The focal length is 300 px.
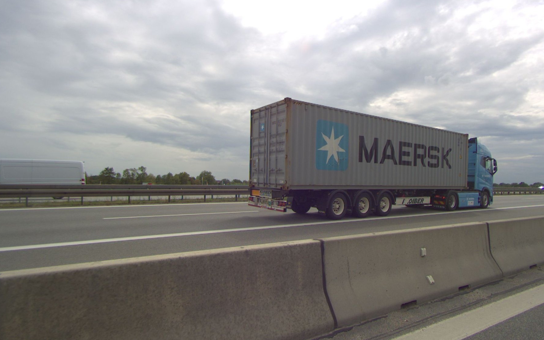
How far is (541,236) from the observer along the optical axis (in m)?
6.03

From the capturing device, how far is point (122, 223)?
8530 millimetres

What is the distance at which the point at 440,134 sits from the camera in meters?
15.2

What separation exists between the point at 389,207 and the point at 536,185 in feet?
155

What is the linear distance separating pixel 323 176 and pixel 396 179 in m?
4.34

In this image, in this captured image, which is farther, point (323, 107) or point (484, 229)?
point (323, 107)

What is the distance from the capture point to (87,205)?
13.0 meters

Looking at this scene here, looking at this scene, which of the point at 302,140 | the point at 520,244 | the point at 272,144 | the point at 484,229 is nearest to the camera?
the point at 484,229

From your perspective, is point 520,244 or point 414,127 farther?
point 414,127

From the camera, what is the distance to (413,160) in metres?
13.7

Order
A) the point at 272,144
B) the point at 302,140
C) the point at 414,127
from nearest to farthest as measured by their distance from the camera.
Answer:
the point at 272,144 < the point at 302,140 < the point at 414,127

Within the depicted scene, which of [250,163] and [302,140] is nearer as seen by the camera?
[250,163]

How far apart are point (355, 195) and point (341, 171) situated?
117 centimetres

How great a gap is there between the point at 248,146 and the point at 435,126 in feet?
34.5

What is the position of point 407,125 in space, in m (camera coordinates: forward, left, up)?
(13.56, -6.09, 1.91)

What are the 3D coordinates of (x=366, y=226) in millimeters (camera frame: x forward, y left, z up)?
(9175, -2892, -1673)

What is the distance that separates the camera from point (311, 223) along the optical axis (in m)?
9.45

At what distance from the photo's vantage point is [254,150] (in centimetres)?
914

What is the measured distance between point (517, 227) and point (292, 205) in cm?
592

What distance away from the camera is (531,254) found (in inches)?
218

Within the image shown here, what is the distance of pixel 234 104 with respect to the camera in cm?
966

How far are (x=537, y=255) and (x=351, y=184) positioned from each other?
6.42 meters

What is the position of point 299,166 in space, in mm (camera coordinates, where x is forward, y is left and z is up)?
(10044, -916, 119)
